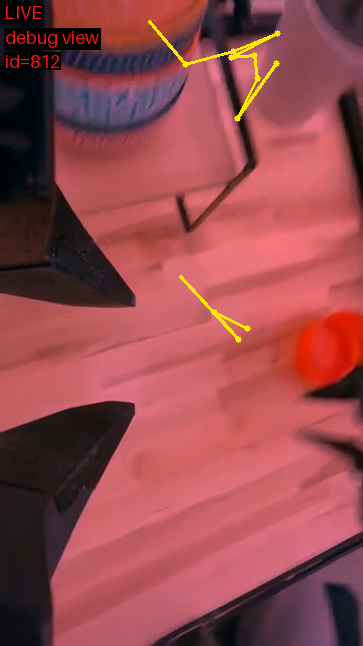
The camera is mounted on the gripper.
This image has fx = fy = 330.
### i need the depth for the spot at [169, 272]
41.5 cm

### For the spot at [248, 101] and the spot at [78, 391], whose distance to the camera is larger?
The spot at [248, 101]

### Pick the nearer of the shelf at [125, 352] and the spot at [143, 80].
The spot at [143, 80]

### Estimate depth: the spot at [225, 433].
43.0 cm

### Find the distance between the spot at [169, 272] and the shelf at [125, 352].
11.5 cm

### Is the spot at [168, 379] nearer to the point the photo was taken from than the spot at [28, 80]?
No

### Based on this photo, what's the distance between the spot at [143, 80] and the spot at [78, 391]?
31.4 cm

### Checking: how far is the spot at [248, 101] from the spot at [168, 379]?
39.4 cm

